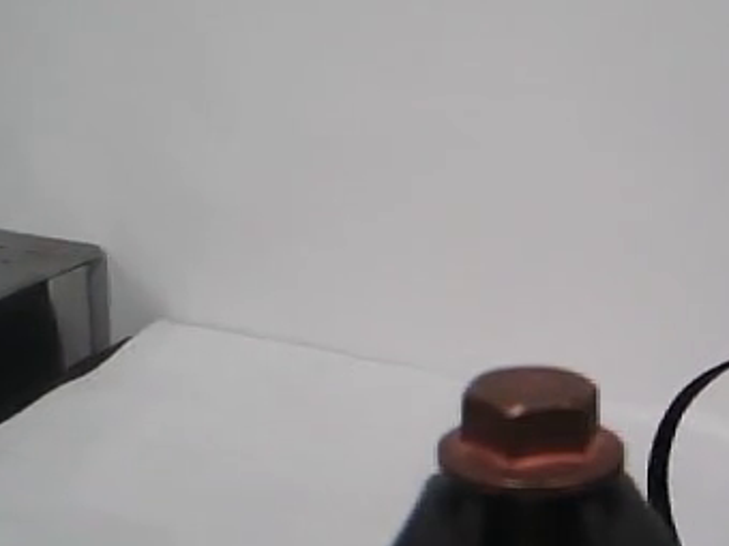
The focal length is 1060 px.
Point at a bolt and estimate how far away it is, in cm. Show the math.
Pixel: (530, 435)
Endpoints: (457, 429), (603, 429)
Span in the image = 603 − 457 = 146 px
Actual span ≈ 1.6 cm
Distance = focal length × actual span ÷ span in the image = 1060 × 1.6 ÷ 146 = 11.6 cm
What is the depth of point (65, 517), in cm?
57.1
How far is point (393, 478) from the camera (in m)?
0.635
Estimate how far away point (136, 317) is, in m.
0.844
